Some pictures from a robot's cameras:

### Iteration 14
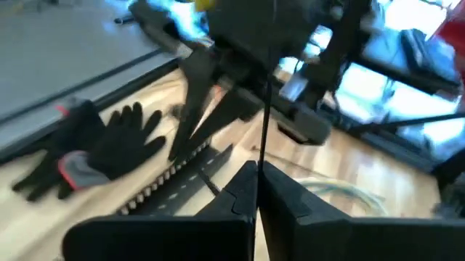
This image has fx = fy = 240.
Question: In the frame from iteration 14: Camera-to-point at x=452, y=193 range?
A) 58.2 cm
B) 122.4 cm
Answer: A) 58.2 cm

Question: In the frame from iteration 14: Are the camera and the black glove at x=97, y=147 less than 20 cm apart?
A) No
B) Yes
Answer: A) No


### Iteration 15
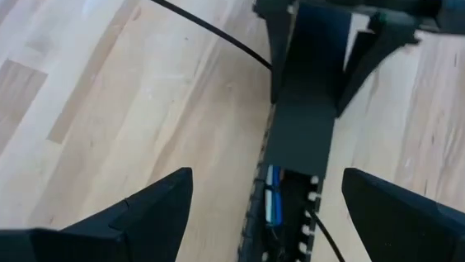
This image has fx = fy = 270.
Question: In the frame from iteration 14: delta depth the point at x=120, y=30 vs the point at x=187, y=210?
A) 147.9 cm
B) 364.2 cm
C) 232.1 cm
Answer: C) 232.1 cm

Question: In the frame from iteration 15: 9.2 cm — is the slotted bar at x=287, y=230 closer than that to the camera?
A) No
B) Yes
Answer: A) No

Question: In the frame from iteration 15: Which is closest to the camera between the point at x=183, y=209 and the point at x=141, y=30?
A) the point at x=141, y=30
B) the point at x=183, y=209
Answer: B) the point at x=183, y=209

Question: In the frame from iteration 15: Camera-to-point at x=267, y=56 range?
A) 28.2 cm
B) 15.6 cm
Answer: A) 28.2 cm

